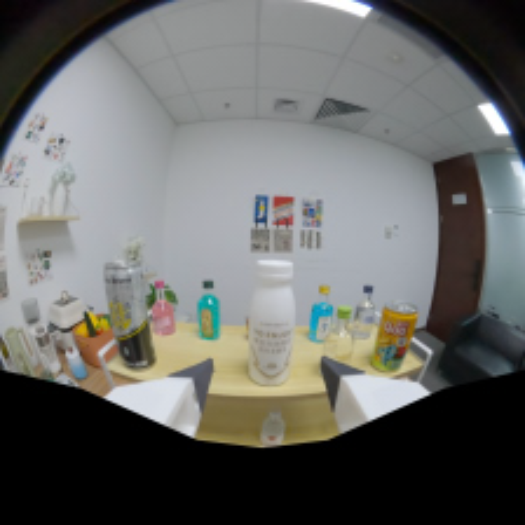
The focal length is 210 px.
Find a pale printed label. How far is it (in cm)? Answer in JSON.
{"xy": [270, 343], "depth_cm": 20.7}
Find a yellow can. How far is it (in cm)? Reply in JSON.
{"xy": [397, 322], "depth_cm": 21.0}
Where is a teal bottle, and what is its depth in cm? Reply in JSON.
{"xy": [209, 308], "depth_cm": 31.8}
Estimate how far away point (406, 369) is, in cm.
21.1
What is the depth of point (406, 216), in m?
2.04
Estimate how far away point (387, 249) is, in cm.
208.4
